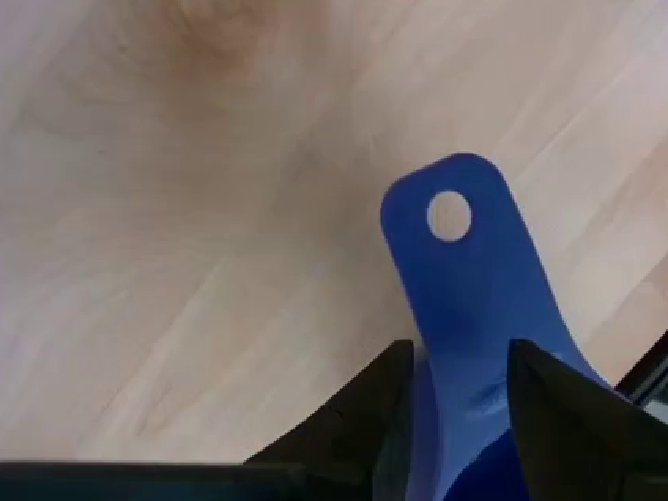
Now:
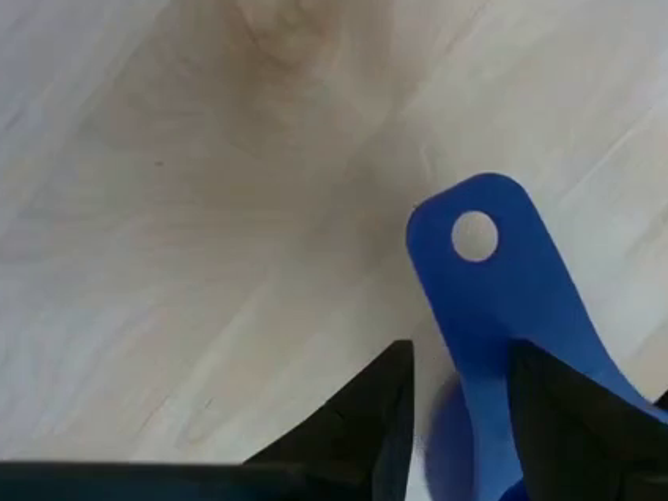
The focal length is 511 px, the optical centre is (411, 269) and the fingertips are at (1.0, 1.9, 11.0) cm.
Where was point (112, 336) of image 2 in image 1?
[63, 325]
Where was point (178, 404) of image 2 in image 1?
[137, 389]
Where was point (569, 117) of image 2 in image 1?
[516, 101]
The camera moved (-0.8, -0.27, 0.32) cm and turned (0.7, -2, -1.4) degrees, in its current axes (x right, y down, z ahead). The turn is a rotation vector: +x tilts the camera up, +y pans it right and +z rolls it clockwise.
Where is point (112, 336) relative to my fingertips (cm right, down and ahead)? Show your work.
Same point in image 1: (63, 325)
Lens distortion: small
Corrected for the turn = (63, 325) rotated by (-0.7, 2, 1.4) degrees = (87, 322)
Parallax in x = 87 - 112 = -25 px
Pixels from centre = 87 - 411 = -324 px
Depth = (focal length · move right - pixels from centre · move ahead) / parallax = (511 · (-0.8) - (-324) · 0.32) / (-25) = (-408.8 - (-103.68)) / (-25) = -305.12 / (-25) = 12.2 cm
Right of the camera = (x - centre x) · depth / focal length = (112 - 411) · 12.2 / 511 = -7.1 cm
Down from the camera = (y - centre y) · depth / focal length = (336 - 269) · 12.2 / 511 = 1.6 cm
From the fingertips = (right, down, depth) - fingertips = (-7.1, 1.6, 12.2) - (1.0, 1.9, 11.0) = (-8.1, -0.3, 1.2) cm
Between the fingers? no
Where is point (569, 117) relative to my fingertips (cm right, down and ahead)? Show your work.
Same point in image 1: (516, 101)
Lens distortion: small
Corrected for the turn = (516, 101) rotated by (-0.7, 2, 1.4) degrees = (538, 109)
Parallax in x = 538 - 569 = -31 px
Pixels from centre = 538 - 411 = 127 px
Depth = (focal length · move right - pixels from centre · move ahead) / parallax = (511 · (-0.8) - 127 · 0.32) / (-31) = (-408.8 - 40.64) / (-31) = -449.44 / (-31) = 14.5 cm
Right of the camera = (x - centre x) · depth / focal length = (569 - 411) · 14.5 / 511 = 4.5 cm
Down from the camera = (y - centre y) · depth / focal length = (117 - 269) · 14.5 / 511 = -4.3 cm
From the fingertips = (right, down, depth) - fingertips = (4.5, -4.3, 14.5) - (1.0, 1.9, 11.0) = (3.5, -6.2, 3.5) cm
Between the fingers? no
